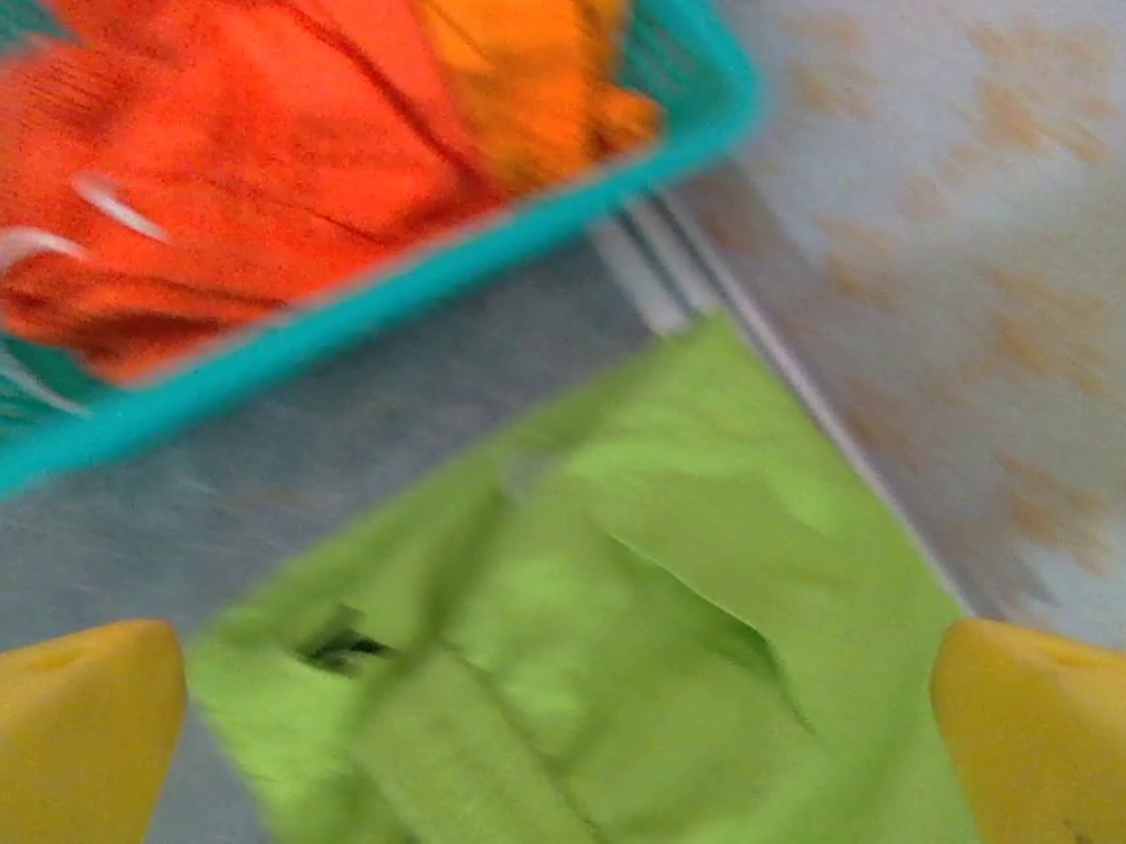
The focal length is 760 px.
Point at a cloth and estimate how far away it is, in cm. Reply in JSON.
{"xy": [642, 625], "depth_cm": 29.6}
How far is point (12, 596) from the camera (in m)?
0.302
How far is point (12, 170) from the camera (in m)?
0.297
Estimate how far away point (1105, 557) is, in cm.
31.7
